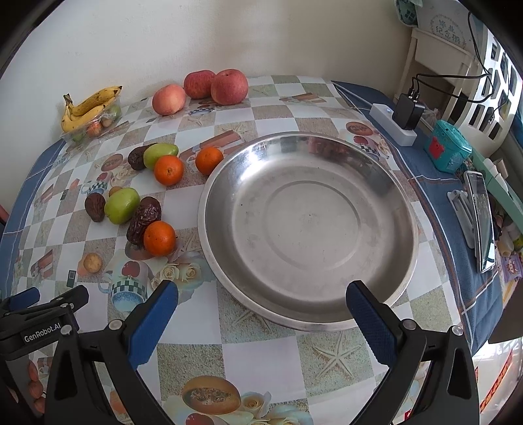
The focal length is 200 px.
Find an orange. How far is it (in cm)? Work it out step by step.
Position in the image: (209, 157)
Edge pixels: (198, 170), (217, 148)
Apparent size = √((217 − 198)² + (170 − 148)²) = 29 px
Actual size ≈ 3.6 cm
Distance from the camera = focal length × actual size ÷ apparent size = 200 × 3.6 ÷ 29 = 24.8 cm
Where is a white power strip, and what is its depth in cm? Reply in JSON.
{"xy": [380, 112], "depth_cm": 31.9}
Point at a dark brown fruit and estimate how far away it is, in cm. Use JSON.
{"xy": [95, 202], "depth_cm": 20.9}
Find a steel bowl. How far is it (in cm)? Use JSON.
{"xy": [300, 216], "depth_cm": 22.1}
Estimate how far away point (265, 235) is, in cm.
21.0
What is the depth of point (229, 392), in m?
0.130
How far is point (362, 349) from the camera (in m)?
0.147
